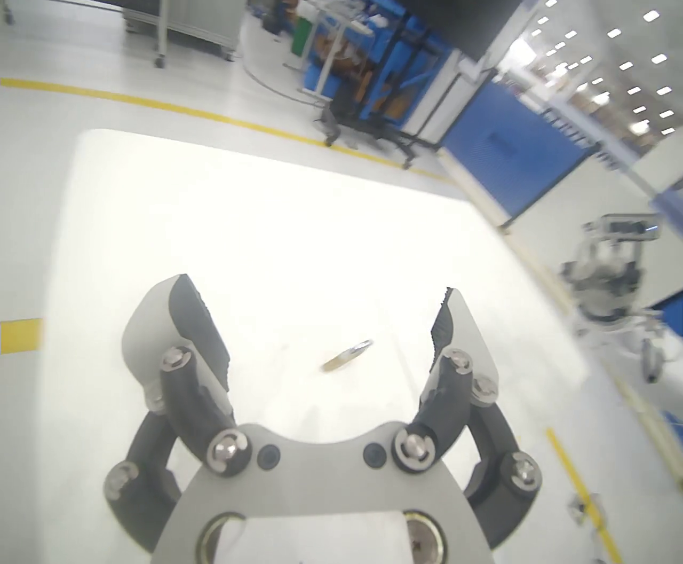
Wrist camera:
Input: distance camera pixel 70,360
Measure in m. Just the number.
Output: 0.20
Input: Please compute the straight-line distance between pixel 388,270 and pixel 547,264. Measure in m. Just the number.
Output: 3.20
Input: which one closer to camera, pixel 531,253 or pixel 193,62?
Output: pixel 193,62
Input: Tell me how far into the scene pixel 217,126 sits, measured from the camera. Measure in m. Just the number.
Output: 1.67
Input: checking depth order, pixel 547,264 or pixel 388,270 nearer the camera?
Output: pixel 388,270
